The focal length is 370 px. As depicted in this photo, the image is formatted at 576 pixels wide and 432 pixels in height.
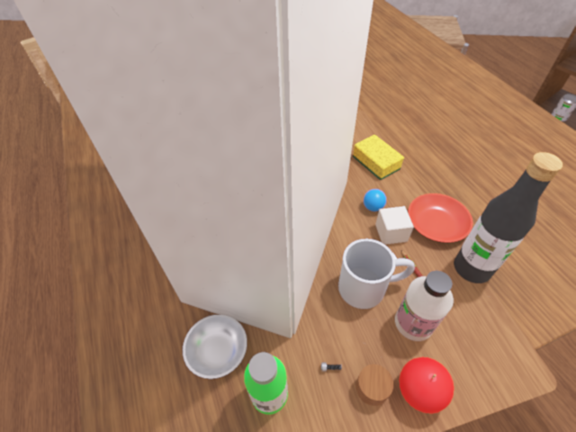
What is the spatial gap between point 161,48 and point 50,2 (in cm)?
7.4

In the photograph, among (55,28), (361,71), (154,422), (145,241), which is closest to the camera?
(55,28)

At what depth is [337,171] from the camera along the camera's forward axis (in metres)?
0.55

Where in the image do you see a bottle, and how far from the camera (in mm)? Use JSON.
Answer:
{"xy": [266, 383], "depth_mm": 397}

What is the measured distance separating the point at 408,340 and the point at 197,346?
0.30 meters

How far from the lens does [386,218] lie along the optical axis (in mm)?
611

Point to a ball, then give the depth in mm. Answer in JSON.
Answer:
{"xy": [374, 200], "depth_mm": 648}

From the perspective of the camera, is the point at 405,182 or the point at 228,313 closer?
the point at 228,313

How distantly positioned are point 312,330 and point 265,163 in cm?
34.1

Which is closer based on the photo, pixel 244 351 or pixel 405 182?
pixel 244 351

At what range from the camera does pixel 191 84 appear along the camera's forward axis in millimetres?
240

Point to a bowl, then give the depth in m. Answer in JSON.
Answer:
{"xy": [440, 218], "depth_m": 0.659}

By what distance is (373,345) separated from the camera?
20.66 inches

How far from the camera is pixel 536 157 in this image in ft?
1.39

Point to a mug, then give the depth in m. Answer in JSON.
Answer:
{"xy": [369, 267], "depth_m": 0.591}

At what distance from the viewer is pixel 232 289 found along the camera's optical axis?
470 millimetres

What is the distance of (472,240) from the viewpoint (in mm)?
539

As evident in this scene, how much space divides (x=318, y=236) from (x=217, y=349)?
0.21 metres

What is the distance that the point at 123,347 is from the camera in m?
0.53

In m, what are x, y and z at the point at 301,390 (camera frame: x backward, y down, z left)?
(-0.490, 0.230, -0.018)

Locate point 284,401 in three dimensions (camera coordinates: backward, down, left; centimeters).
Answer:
(-46.7, 23.4, 0.4)
